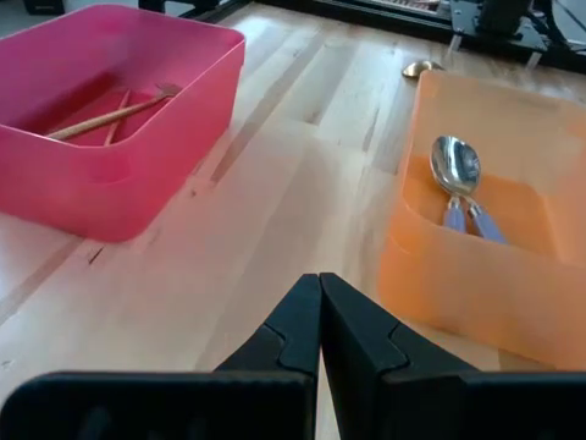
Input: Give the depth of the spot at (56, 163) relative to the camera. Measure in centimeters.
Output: about 17 centimeters
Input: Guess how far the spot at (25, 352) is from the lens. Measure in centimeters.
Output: about 16 centimeters
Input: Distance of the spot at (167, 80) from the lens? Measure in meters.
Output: about 0.33 meters
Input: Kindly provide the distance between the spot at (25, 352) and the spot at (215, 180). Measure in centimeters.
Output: about 15 centimeters
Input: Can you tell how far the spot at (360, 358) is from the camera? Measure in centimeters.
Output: about 7 centimeters
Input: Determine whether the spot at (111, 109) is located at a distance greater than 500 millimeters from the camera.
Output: no
